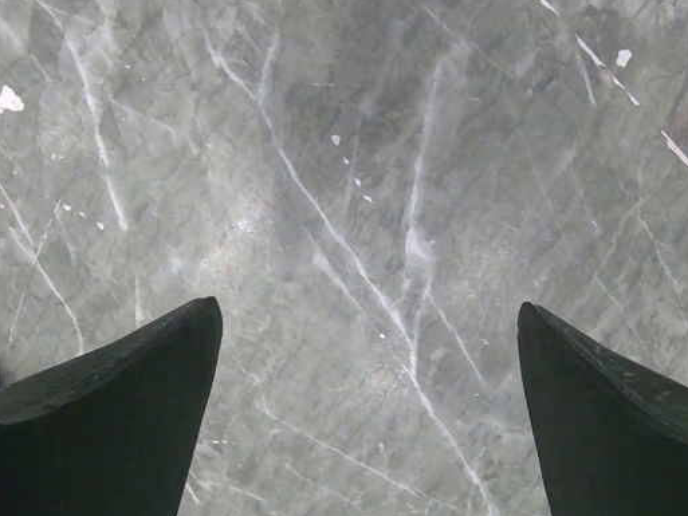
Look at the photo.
**Is point [274, 97] more in the foreground than point [613, 449]?**
Nope

**Point [200, 229] and point [417, 505]: which is further from the camera?**
Point [417, 505]

**So how far is point [274, 97] from point [8, 232]?**
13.4 centimetres

**Depth to point [172, 66], please.**
24.3 centimetres

